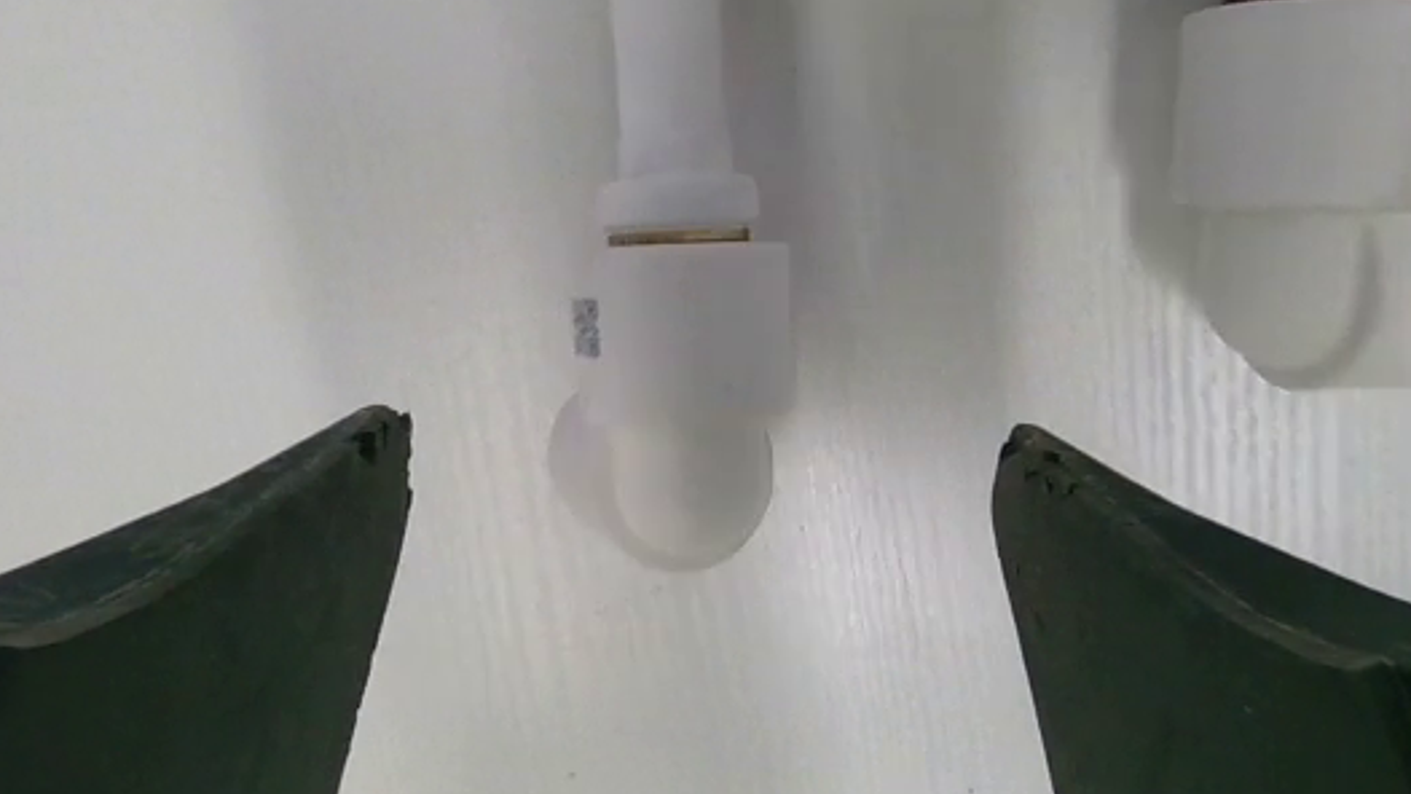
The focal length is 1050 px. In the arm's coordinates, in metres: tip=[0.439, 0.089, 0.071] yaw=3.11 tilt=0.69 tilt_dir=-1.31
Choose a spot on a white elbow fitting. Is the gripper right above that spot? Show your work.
White elbow fitting: at (1364, 266)
Going straight down, the gripper lands at: (732, 399)
Error right in the image ≈ 0.090 m
Error up in the image ≈ 0.027 m
Image right, in the arm's axes = (cos(yaw), sin(yaw)) = (cos(3.11), sin(3.11)) = (-1.000, 0.032)
Image up, in the arm's axes = (-sin(yaw), cos(yaw)) = (-0.032, -1.000)
Move = error right × image right + error up × image up = 0.090 × (-1.000, 0.032) + 0.027 × (-0.032, -1.000) = (-0.091, -0.024) m
Target = tip + move = (0.439, 0.089) + (-0.091, -0.024) = (0.348, 0.065) m
Distance to move = √((-0.091)² + (-0.024)²) = 0.094 m
Lined up (within 0.02 m)? 0.094 ≥ 0.02, so no
